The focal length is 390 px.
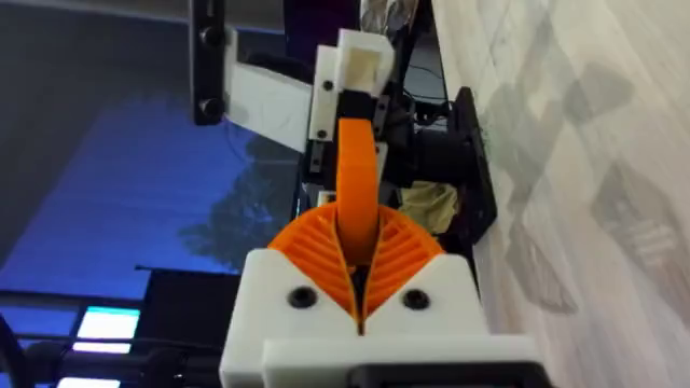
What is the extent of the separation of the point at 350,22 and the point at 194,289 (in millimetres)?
1461

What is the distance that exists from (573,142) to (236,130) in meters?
2.74

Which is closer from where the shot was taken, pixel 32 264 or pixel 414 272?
pixel 414 272

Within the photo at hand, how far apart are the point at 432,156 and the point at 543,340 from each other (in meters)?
0.22

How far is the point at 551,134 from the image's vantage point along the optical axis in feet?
1.04

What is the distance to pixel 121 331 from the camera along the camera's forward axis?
2.11 metres

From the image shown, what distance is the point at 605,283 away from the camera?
24.4 cm

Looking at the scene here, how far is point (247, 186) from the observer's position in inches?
102.37

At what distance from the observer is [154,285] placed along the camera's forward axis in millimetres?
1848

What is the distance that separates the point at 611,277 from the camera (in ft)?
0.78

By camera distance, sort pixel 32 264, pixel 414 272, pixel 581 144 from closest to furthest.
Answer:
pixel 414 272 → pixel 581 144 → pixel 32 264

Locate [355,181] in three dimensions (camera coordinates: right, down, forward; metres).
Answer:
(0.002, -0.003, 0.180)

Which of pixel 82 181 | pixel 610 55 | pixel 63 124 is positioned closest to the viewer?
pixel 610 55

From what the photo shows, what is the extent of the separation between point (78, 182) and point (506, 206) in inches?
109.41

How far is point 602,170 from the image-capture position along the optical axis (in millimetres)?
255

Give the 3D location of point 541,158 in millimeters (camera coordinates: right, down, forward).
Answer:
(160, -24, 328)

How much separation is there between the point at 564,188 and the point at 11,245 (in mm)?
2850

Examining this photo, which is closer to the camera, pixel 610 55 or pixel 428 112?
pixel 610 55

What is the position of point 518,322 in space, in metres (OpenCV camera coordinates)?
(0.145, 0.117, 0.340)

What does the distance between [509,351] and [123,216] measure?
2684 mm

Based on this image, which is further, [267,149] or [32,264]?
[267,149]

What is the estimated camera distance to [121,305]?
215.0 cm

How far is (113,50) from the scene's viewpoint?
10.149 ft
